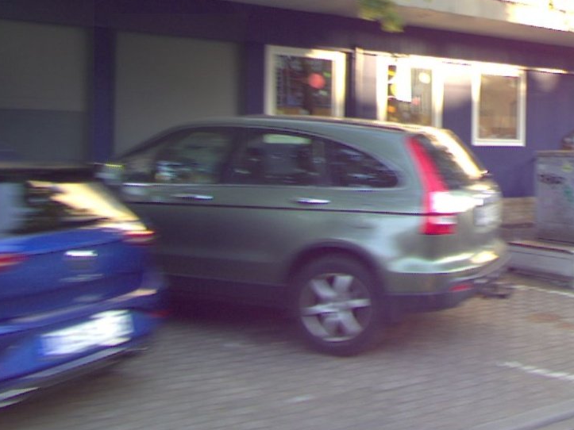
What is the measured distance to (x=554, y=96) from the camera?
13.5 m

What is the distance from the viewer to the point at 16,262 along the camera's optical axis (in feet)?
13.7

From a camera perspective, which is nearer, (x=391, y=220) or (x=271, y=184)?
(x=391, y=220)

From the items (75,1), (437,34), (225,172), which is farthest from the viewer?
(437,34)

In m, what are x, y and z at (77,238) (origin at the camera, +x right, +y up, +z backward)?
(-1.06, -0.11, -4.50)

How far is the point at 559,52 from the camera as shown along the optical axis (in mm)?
13392

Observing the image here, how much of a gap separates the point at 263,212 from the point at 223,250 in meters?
0.43

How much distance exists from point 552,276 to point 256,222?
371cm

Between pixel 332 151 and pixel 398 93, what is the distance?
25.5ft

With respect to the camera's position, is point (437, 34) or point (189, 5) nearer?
point (189, 5)

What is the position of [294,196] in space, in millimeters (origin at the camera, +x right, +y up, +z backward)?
(67, 131, -5884)

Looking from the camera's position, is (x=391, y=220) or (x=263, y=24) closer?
(x=391, y=220)

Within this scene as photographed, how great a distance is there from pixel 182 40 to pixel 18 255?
21.8 feet

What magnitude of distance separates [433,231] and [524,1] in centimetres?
672

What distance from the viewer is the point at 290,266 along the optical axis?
231 inches

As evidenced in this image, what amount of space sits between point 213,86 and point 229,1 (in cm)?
109

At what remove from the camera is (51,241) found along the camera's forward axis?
4.37 metres

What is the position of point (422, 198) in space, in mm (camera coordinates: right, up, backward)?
(946, 101, -5458)

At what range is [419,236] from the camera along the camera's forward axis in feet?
17.9

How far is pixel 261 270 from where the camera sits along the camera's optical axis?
6051 millimetres

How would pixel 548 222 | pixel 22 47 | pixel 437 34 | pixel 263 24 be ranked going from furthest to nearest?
pixel 22 47
pixel 437 34
pixel 263 24
pixel 548 222

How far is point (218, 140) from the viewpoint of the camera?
6.33 metres

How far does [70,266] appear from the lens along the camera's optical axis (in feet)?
14.8
